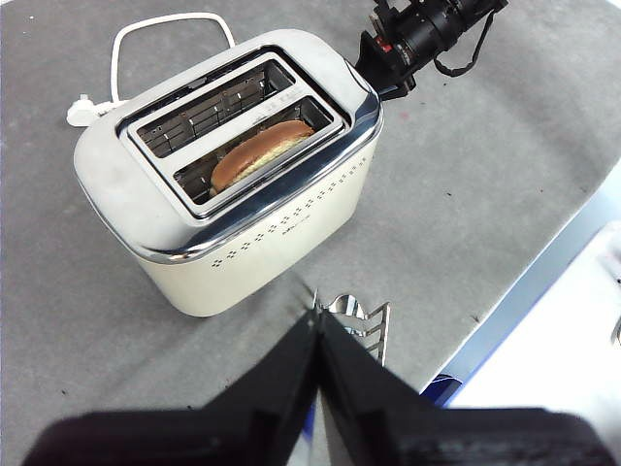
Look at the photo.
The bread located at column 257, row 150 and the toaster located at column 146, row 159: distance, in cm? 8.6
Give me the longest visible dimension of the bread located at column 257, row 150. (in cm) 9.4
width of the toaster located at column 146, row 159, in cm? 24.7
